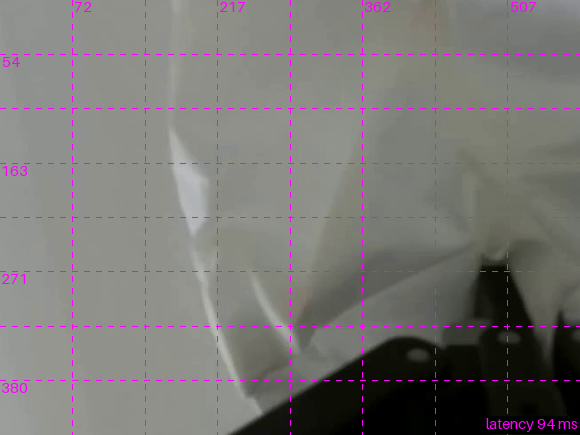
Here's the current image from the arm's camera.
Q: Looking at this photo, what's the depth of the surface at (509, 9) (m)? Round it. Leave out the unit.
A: 0.16
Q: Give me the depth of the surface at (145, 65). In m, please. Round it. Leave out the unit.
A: 0.23
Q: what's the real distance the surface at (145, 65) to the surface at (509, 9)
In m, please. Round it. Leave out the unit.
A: 0.12
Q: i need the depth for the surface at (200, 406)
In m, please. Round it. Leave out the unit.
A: 0.22
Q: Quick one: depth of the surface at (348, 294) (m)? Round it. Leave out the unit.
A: 0.17
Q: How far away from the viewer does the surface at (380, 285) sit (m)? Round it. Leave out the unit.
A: 0.17
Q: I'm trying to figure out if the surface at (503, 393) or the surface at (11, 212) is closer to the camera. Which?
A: surface at (503, 393)
